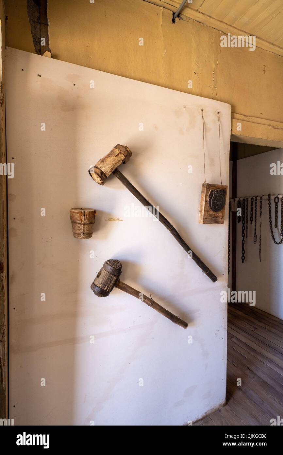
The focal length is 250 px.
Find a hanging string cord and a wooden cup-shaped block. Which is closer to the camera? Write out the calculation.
Hanging string cord: pixel (203, 140), depth ≈ 164.3 cm
Wooden cup-shaped block: pixel (82, 222), depth ≈ 122.5 cm
Comparison: 122.5 < 164.3
Closer: wooden cup-shaped block
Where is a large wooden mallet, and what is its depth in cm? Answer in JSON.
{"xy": [111, 168], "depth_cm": 129.5}
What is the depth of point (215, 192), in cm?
162.7
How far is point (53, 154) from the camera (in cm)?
128.1
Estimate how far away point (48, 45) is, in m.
1.29
